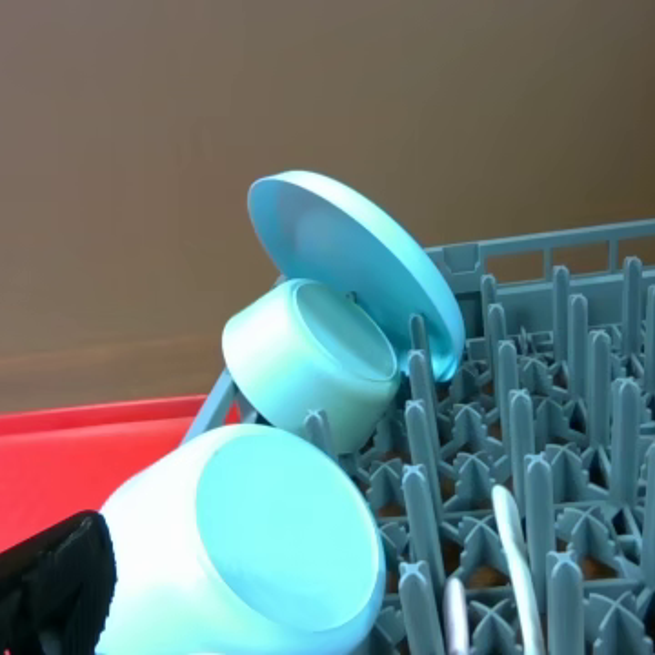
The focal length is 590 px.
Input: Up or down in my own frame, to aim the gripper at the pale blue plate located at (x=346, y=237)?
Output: down
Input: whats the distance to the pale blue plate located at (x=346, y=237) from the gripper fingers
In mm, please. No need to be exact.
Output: 282mm
